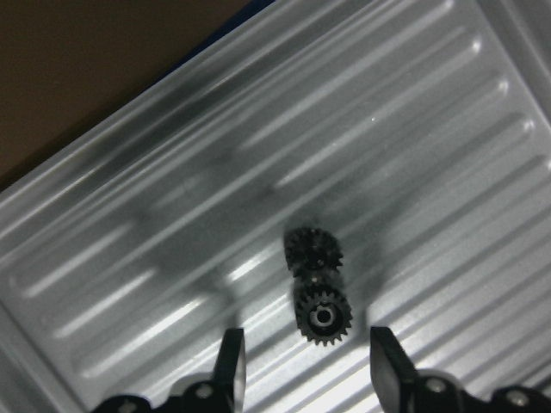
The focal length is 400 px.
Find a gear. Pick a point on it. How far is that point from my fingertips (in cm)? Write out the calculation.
Where the fingertips would meet: pixel (306, 350), depth ≈ 16.0 cm
Gear: pixel (324, 314), depth ≈ 15.3 cm
Forward = object depth - fingertip depth = 15.3 - 16.0 = -0.7 cm
Right of the fingertips ≈ 0.6 cm
Down from the fingertips ≈ -1.6 cm
Distance = √(forward² + right² + down²) = √((-0.7)² + 0.6² + (-1.6)²) = 1.8 cm
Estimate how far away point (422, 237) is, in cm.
16.1
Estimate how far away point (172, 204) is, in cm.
15.6
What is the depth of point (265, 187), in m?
0.16
